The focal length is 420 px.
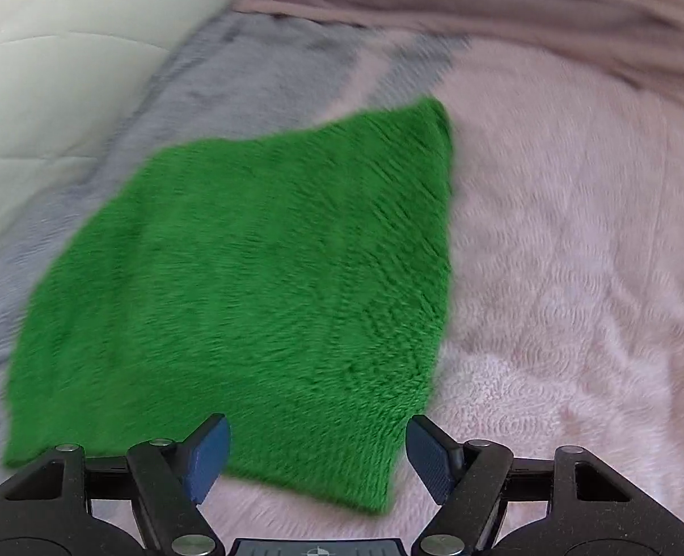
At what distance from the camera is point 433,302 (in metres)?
0.23

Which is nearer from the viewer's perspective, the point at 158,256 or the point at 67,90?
the point at 158,256

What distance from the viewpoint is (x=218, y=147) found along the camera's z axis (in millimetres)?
323

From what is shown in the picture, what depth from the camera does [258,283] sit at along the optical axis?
0.845ft

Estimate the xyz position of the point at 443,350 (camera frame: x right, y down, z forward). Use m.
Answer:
(0.060, 0.042, 0.242)

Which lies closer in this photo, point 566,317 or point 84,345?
point 566,317

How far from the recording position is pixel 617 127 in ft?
0.95

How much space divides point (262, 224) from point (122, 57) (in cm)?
38.3

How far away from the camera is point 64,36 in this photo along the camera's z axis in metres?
0.39

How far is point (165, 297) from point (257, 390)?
8.9 cm

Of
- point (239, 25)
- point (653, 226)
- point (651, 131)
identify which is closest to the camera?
point (653, 226)

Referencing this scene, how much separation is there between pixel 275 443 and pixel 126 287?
159 mm

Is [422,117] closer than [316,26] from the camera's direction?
Yes

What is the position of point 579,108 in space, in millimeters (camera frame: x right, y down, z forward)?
(205, -151, 307)

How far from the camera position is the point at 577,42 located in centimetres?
29.5

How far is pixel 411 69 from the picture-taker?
37.6cm

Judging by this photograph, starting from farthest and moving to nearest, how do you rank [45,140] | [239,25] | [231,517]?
[239,25], [45,140], [231,517]

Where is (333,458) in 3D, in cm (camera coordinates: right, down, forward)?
(-0.4, 8.9, 19.8)

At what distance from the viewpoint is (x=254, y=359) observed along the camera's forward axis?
0.23 metres

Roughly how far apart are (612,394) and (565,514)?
182mm

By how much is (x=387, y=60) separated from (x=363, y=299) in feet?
0.92

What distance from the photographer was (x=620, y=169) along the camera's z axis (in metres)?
0.27

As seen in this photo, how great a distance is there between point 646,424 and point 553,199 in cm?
16.0
